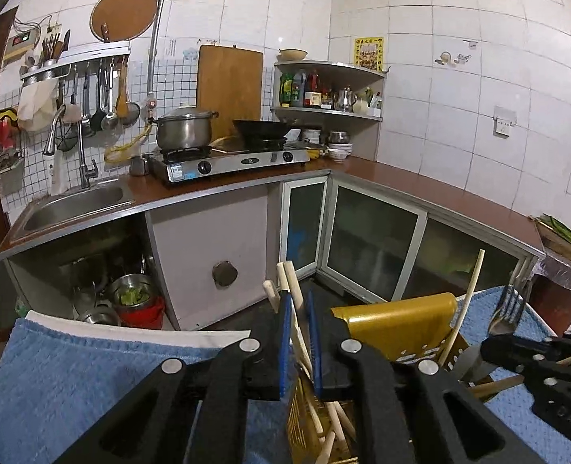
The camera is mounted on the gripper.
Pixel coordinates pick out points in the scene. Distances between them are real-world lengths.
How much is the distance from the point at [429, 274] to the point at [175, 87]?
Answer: 1.60 metres
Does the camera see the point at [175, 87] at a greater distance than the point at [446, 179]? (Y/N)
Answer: N
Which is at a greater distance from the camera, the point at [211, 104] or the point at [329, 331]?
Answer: the point at [211, 104]
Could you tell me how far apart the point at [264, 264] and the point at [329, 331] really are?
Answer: 1.26 metres
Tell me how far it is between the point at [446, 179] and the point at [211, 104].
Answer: 1.47 metres
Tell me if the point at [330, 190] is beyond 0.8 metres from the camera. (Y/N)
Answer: Y
